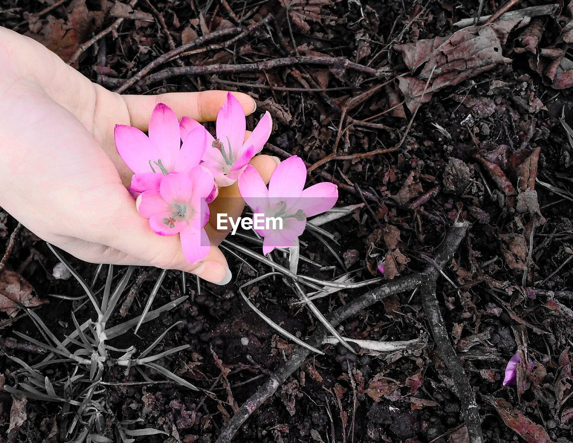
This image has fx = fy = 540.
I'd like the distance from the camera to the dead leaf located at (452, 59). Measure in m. 0.409 m or so.
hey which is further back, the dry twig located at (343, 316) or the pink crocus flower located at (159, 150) The dry twig is further away.
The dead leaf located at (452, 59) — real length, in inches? It measures roughly 4.1 in.
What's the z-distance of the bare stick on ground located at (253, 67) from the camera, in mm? 413 mm or so.
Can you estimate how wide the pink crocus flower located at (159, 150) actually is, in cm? It measures about 5.0 cm.
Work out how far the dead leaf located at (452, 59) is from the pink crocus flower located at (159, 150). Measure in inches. 9.3 in or so.
